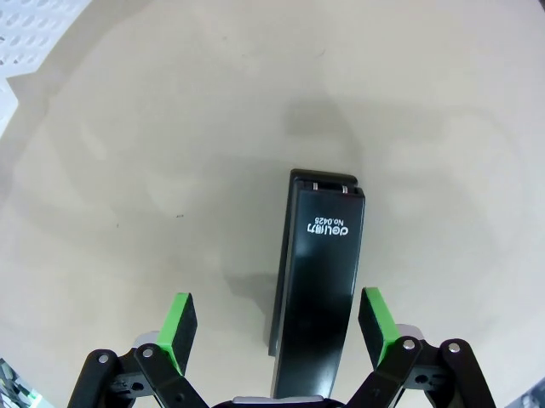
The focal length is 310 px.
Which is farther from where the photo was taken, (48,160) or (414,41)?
(48,160)

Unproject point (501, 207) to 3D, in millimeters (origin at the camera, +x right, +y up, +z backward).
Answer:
(136, 1, -149)

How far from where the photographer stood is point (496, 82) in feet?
0.41

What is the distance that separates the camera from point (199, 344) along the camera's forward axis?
192mm

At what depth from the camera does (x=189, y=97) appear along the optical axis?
0.14m

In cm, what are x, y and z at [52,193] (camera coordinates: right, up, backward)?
(-13.7, 1.0, -15.9)

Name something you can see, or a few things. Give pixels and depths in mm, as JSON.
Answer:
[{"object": "small black desk stapler", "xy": [321, 273], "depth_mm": 121}]

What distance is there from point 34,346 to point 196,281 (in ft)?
0.69

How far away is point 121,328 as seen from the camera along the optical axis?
19.2 cm

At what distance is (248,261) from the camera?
6.58 inches

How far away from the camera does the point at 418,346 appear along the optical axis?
0.09 metres

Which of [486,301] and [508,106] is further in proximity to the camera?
[486,301]

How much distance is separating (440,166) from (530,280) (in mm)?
128

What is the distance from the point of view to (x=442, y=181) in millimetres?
147

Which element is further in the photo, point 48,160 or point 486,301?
point 486,301

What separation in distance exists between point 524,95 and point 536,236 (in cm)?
9.5

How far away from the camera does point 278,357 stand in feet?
0.41

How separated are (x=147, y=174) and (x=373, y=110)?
0.12m
